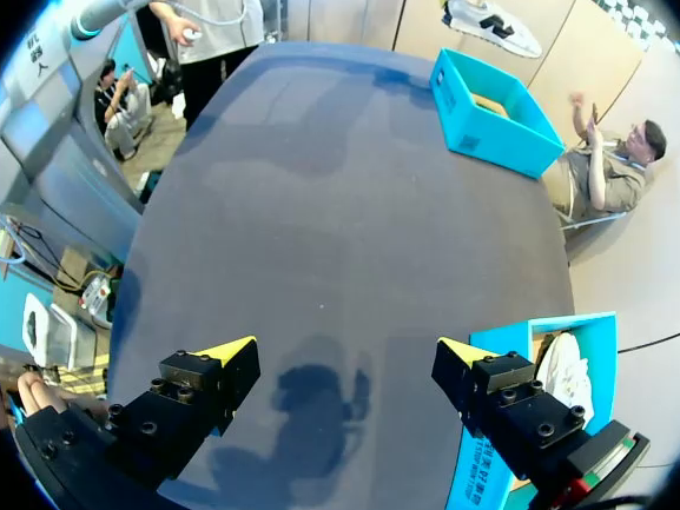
Query: What's the depth of the spot at (329, 239) in this frame (mm)? Format: JSON
Result: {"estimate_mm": 401}
Query: I want to know how far the spot at (279, 371) is from the camera. Report lengths in mm. Format: JSON
Result: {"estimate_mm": 321}
Query: Where along the depth axis is the spot at (383, 95), counting from the camera (mm)? Format: JSON
Result: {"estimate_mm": 570}
Query: Which of the spot at (301, 373) and the spot at (438, 104) is the camera farther from? Format: JSON
Result: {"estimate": "spot at (438, 104)"}
